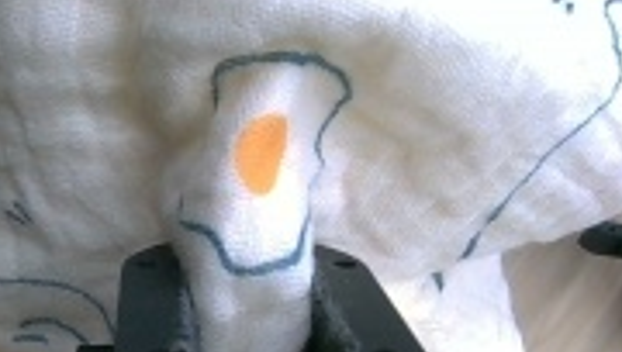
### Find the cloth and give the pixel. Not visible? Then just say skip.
[267, 88]

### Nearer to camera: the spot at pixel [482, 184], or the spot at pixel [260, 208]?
The spot at pixel [260, 208], by the look of it.

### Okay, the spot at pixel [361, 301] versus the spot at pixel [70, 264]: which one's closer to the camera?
I'd say the spot at pixel [361, 301].

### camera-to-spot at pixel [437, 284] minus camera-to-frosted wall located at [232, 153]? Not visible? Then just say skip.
skip

